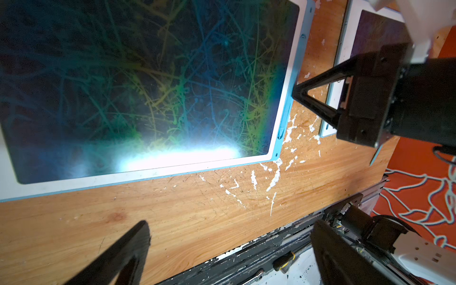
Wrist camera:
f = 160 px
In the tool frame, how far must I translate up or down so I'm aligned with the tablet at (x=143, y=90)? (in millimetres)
up by 62 mm
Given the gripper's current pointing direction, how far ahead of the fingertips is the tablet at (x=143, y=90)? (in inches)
around 2.8 in
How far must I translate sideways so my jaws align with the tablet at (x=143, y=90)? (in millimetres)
left by 71 mm
